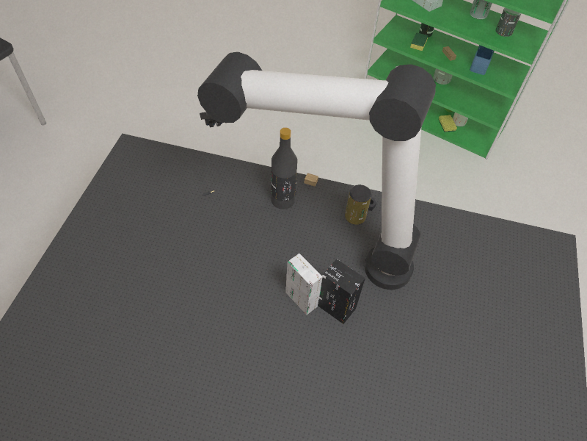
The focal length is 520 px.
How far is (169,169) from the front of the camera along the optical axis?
170.9 cm

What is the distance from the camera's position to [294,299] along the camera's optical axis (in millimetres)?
1431

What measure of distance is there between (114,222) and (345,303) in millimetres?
755

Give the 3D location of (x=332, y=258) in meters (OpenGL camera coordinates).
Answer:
(0.114, -0.112, -1.532)

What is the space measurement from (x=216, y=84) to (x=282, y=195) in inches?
22.24

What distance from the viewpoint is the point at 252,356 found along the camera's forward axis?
4.422 ft

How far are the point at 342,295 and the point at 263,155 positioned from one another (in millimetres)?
1418

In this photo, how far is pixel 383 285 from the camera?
1.462 m

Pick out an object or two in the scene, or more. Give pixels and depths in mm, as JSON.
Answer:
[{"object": "box", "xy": [303, 284], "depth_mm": 1319}, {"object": "bottle", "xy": [284, 173], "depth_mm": 1491}, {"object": "can", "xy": [358, 204], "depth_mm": 1521}]

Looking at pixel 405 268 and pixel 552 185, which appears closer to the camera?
pixel 405 268

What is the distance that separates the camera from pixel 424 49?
98.37 inches

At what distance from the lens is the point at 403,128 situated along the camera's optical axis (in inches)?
40.27

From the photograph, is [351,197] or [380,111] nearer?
[380,111]

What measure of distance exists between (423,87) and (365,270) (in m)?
0.640

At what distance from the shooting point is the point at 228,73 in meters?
1.087

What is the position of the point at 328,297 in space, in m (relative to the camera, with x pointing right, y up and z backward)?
(0.092, -0.201, -1.361)

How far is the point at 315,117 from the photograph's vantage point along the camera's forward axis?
276.9cm

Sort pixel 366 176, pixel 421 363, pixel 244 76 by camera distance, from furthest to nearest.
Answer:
pixel 366 176 → pixel 421 363 → pixel 244 76
